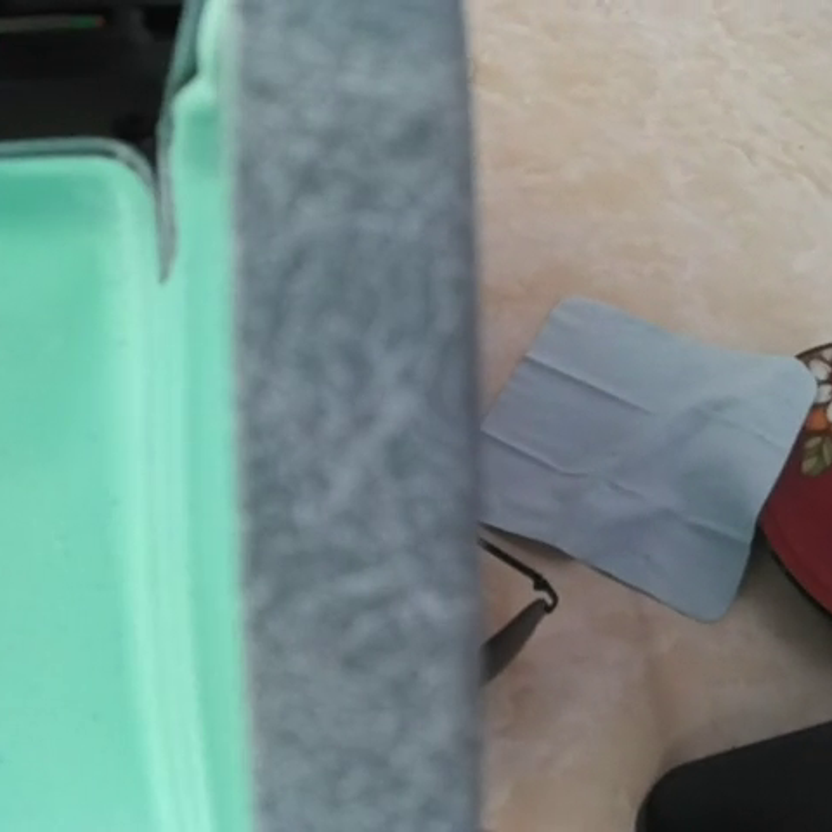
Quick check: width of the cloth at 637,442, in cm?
12.7
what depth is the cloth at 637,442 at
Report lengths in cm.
38.7
